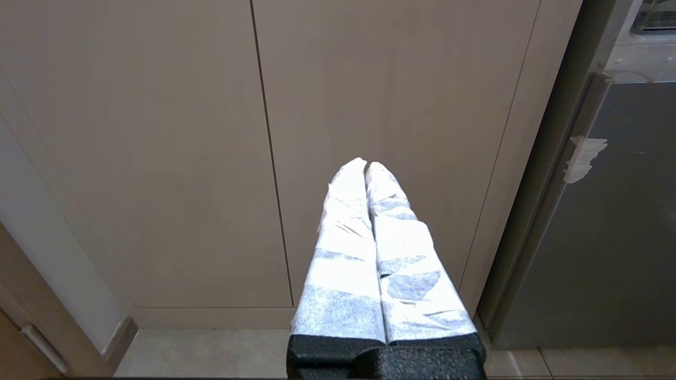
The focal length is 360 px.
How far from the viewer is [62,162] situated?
958mm

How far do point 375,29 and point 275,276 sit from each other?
2.685 ft

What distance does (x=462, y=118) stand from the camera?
0.865 m

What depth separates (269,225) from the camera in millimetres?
1061

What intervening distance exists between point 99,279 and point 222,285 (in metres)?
0.440

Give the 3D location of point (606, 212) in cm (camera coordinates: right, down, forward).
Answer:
(67.9, 5.7, 90.6)

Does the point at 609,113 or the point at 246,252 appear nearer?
the point at 609,113

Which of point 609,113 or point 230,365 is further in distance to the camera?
point 230,365

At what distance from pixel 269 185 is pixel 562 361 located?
1.196 m

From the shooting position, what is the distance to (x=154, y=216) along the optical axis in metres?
1.055

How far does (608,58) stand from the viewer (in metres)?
0.779

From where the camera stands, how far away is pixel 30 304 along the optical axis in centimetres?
100.2

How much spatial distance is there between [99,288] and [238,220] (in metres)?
0.630

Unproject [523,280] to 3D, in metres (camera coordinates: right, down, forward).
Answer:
(0.550, 0.270, 1.059)

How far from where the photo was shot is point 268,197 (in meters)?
1.001

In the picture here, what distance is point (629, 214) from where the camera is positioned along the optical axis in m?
0.907

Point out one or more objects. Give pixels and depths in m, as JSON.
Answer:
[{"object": "beige cabinet doors", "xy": [201, 128], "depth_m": 0.882}]
